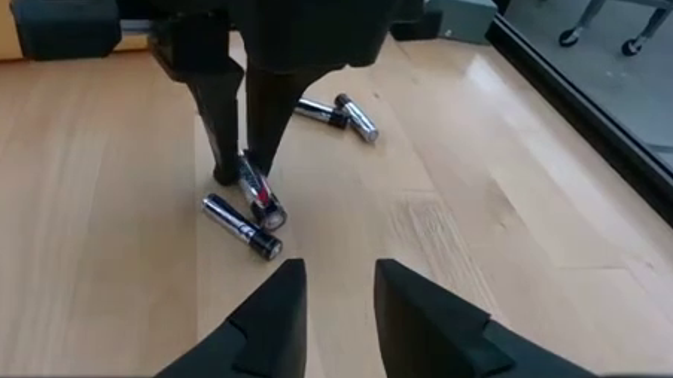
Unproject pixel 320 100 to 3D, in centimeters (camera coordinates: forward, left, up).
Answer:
(33.8, 1.2, 6.1)

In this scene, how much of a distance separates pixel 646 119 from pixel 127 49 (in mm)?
3020

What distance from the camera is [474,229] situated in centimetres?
27.3

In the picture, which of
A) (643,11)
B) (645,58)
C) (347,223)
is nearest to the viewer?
(347,223)

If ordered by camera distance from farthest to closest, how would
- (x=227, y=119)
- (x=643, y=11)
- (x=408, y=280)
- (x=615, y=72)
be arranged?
(x=643, y=11) → (x=615, y=72) → (x=227, y=119) → (x=408, y=280)

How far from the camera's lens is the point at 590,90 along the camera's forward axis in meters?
2.86

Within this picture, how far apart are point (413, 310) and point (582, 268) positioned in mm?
227

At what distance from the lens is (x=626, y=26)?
3760 millimetres

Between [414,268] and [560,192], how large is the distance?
14.3cm

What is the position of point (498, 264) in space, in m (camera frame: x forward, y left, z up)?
(0.257, -0.082, -0.039)

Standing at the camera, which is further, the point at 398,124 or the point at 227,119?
the point at 398,124

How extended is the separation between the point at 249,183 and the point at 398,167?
103mm

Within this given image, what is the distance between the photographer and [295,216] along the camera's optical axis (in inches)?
9.59

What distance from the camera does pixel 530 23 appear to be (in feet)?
11.41

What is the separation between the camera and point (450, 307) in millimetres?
81

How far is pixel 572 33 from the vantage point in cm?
336.6

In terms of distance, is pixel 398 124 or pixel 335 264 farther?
pixel 398 124

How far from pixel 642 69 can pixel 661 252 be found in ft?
11.94

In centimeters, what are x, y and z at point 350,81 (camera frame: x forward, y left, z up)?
(37.4, -1.0, 8.2)

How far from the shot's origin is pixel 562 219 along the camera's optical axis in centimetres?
30.3

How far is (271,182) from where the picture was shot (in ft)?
0.85

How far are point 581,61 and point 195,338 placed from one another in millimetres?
3527
